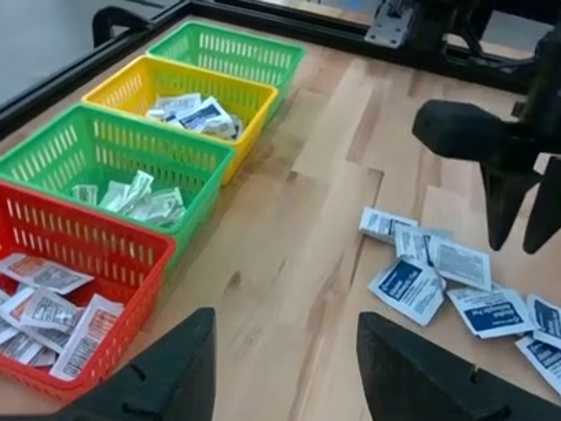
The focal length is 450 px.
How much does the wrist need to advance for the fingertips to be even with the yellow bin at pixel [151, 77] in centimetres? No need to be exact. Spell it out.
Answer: Forty-one centimetres
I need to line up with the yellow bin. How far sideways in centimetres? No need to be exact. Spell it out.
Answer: Left: twelve centimetres
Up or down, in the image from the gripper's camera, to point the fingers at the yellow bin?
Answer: Up
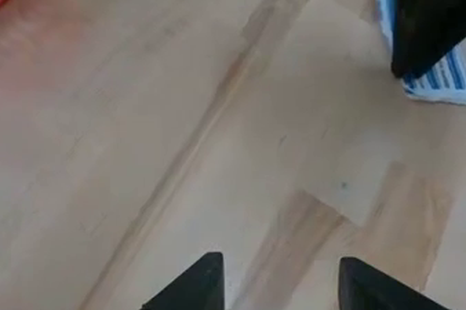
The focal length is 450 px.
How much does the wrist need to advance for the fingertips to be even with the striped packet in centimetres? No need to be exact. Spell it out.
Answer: Nineteen centimetres
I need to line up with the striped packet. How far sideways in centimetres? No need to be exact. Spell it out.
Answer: Right: eleven centimetres
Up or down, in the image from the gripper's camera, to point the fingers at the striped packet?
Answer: Up
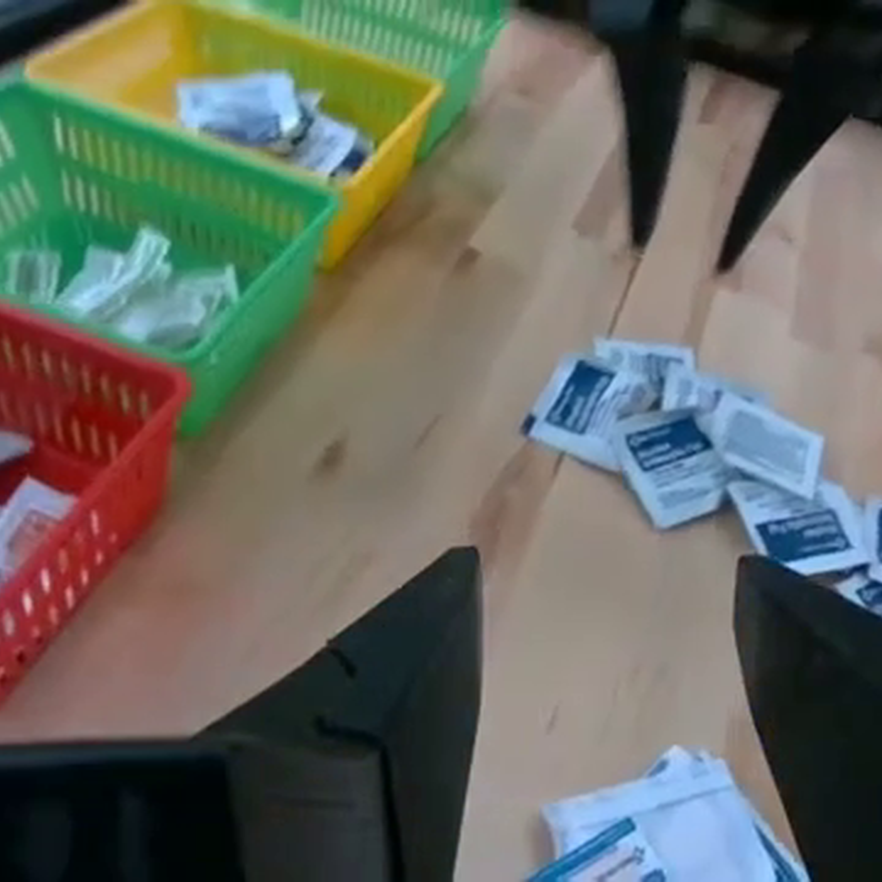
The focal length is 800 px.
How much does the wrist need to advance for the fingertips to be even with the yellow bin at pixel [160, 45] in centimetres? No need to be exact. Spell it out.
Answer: Thirty-five centimetres
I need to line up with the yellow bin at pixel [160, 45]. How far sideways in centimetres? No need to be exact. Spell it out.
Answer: Left: twenty-one centimetres
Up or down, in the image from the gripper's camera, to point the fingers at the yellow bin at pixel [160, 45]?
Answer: Up
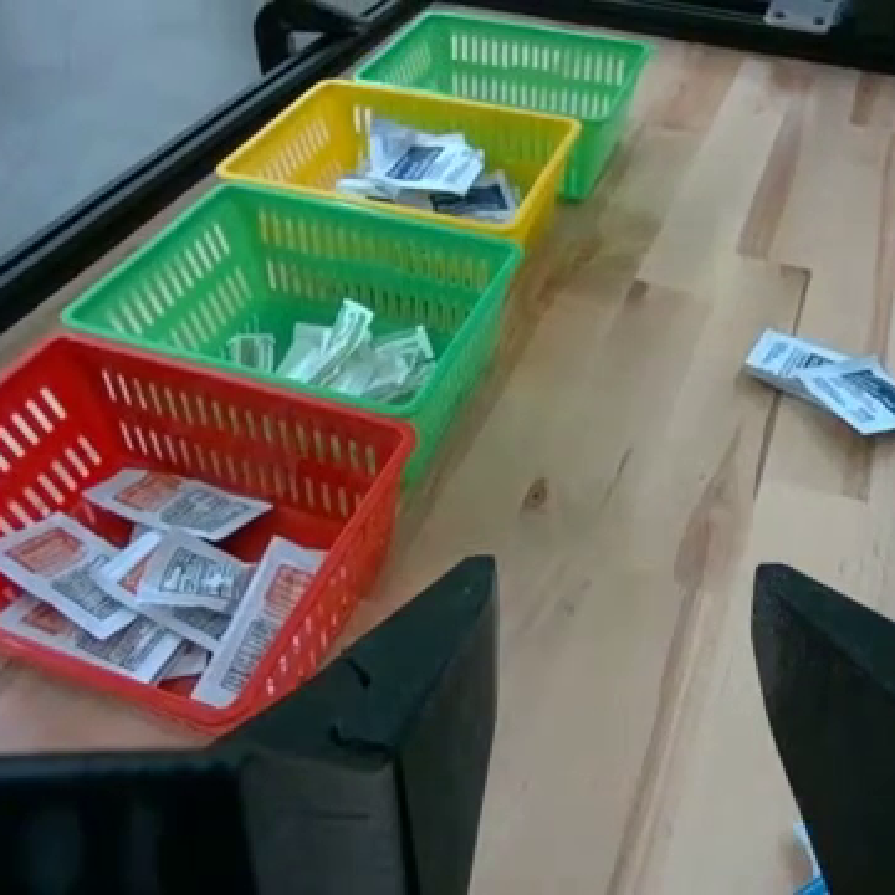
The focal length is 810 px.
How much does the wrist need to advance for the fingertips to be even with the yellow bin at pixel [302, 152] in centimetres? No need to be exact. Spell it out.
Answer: Thirty-seven centimetres
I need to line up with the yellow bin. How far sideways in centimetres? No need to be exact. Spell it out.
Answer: Left: fifteen centimetres
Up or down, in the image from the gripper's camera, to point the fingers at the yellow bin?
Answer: Up
